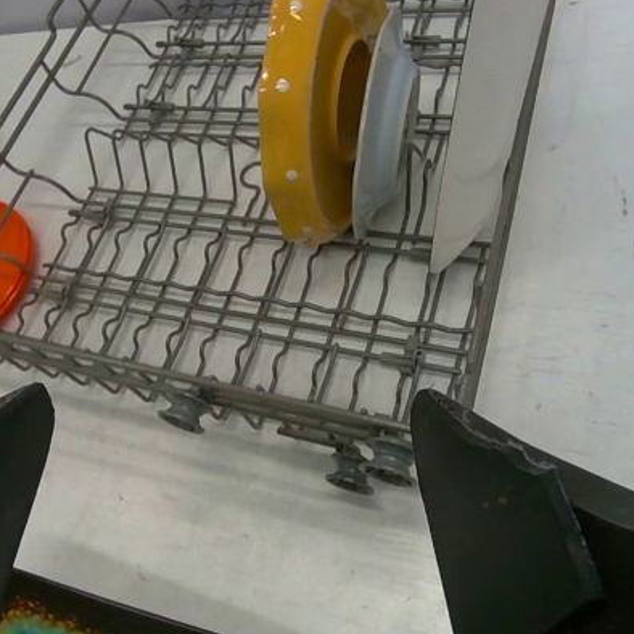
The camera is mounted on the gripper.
[request] Which direction of camera yaw, left or right, would bring the dish rack @ (171, 296) closer to the middle of the image?
[reply] Left.
[request] If someone blew on the dish rack @ (171, 296) from the side facing away from the middle of the photo, which way would it drift in the image, left or right?
[reply] Right.
